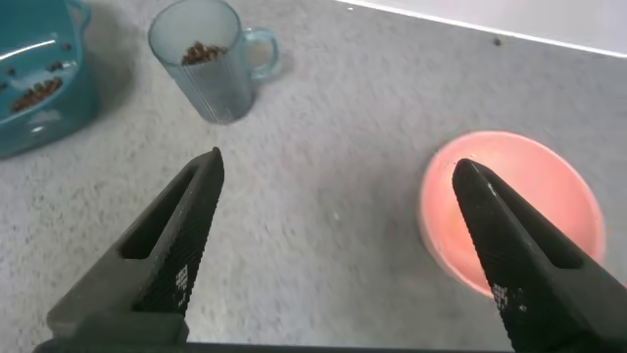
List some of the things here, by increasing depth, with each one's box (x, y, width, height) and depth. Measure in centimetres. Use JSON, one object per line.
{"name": "pink bowl", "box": [418, 131, 186, 166], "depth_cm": 29.7}
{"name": "blue ribbed mug", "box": [148, 0, 131, 125], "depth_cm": 31.6}
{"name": "teal container", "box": [0, 0, 98, 158], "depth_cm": 40.6}

